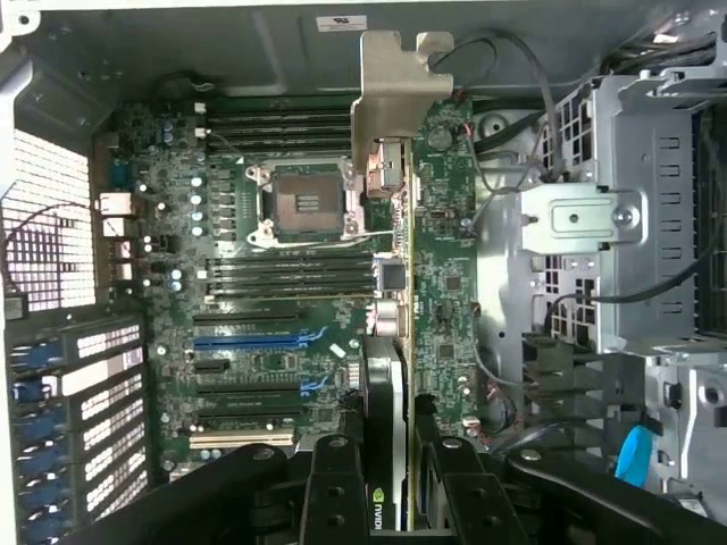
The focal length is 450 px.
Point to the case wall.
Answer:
(228, 47)

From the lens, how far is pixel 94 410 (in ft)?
0.985

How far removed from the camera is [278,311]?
380mm

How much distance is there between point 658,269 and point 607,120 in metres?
0.109

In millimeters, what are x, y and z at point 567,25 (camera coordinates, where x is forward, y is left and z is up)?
(282, -131, 161)

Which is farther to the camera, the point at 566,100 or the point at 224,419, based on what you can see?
the point at 224,419

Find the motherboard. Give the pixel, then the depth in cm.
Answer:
(285, 295), 38.0 cm

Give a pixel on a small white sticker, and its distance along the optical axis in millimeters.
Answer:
(342,23), 271 millimeters

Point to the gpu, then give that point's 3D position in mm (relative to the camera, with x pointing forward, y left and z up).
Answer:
[386, 387], at (133, -7, -33)

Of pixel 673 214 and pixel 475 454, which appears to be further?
pixel 673 214

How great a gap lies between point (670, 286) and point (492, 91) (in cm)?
21.5

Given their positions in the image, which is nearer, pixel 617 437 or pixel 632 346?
pixel 632 346

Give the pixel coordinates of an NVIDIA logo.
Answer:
(377,506)

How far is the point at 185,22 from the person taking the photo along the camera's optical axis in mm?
264

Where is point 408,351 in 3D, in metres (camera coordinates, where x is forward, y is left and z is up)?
(0.142, -0.015, -0.023)

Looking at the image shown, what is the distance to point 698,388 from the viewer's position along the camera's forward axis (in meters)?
0.283

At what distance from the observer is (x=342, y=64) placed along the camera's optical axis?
1.077 ft

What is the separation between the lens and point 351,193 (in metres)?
0.374

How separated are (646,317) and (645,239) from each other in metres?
0.054

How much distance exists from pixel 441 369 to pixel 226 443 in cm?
19.2

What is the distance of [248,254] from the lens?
0.380m

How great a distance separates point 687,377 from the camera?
29.0 centimetres
